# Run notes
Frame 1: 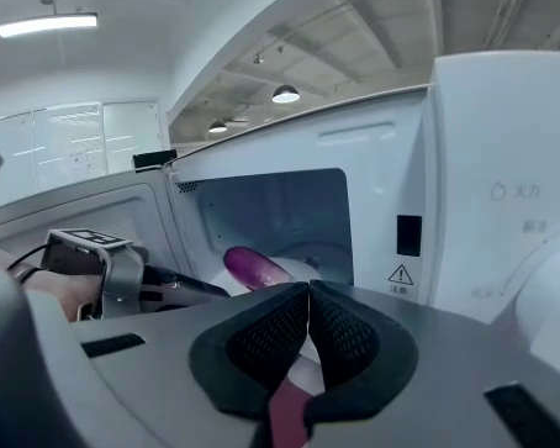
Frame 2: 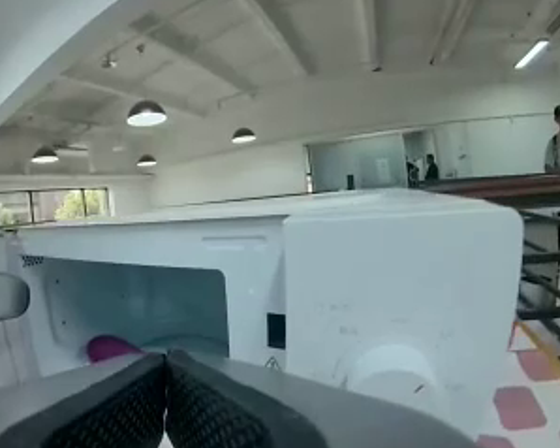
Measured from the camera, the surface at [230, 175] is 591.1 centimetres away.
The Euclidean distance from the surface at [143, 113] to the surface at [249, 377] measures 368.2 centimetres.
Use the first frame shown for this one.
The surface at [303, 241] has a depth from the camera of 43.8 centimetres.
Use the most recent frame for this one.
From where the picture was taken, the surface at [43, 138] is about 421.2 centimetres away.
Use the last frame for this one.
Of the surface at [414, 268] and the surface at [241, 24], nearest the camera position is the surface at [414, 268].
